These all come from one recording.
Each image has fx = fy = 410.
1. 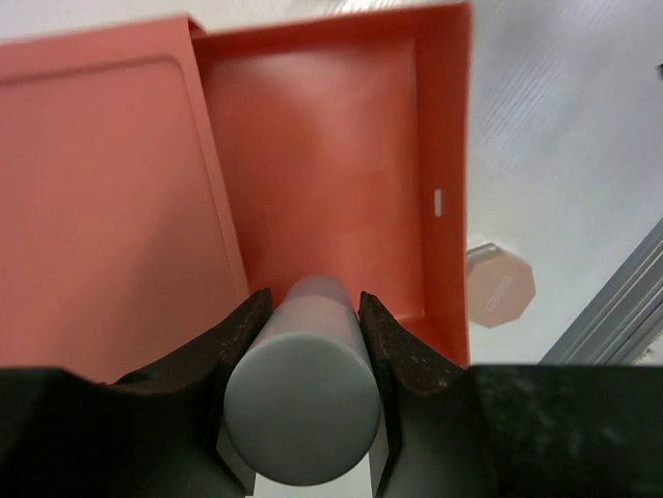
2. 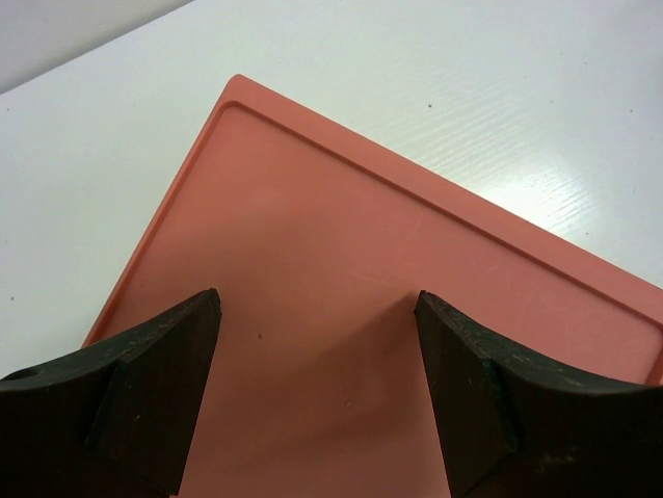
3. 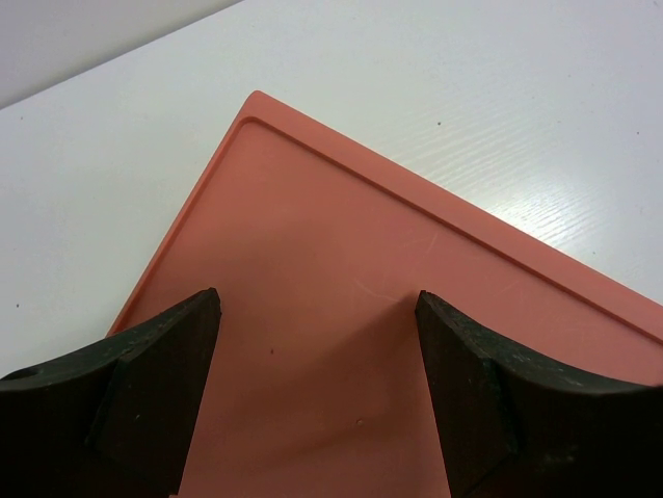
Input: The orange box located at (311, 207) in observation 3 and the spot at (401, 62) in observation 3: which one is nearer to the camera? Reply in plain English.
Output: The orange box located at (311, 207) in observation 3 is closer.
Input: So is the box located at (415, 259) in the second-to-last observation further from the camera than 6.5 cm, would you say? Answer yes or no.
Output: Yes
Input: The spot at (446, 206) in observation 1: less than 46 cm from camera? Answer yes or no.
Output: Yes
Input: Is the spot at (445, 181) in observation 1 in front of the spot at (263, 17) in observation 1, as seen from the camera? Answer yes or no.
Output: Yes
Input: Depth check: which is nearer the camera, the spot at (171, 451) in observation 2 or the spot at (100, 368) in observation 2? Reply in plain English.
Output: The spot at (100, 368) in observation 2, it seems.
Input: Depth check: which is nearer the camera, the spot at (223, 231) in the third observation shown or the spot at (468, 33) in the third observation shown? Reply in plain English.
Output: The spot at (223, 231) in the third observation shown is closer.
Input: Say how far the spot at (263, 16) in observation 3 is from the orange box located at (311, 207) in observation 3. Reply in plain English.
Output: Roughly 23 cm in a straight line.
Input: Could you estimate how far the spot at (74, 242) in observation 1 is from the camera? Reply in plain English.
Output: Around 18 cm.
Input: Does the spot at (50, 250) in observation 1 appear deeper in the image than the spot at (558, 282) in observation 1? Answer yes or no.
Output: No
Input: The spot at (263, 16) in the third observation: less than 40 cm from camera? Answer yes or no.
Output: Yes
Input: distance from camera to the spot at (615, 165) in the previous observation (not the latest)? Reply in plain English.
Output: Roughly 29 cm from the viewpoint.
